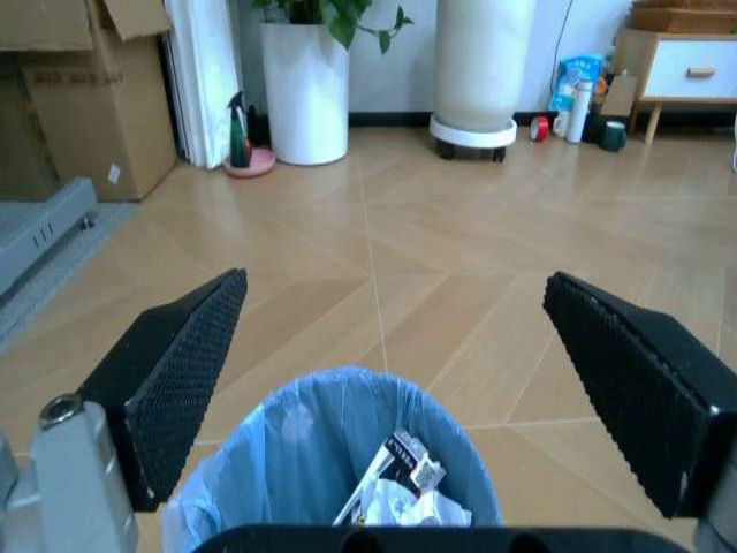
Pixel 419,174 sits 154.2 centimeters from the camera.
The distance of pixel 599,75 from pixel 483,169 is about 86.8 centimeters.
The range from the camera to pixel 112,36 is 114.0 centimeters.
The range from the camera to pixel 483,169 is 159.7 centimeters.
The image puts pixel 397,235 at a depth of 116.5 centimeters.
Pixel 599,75 sits 189.4 centimeters from the camera.
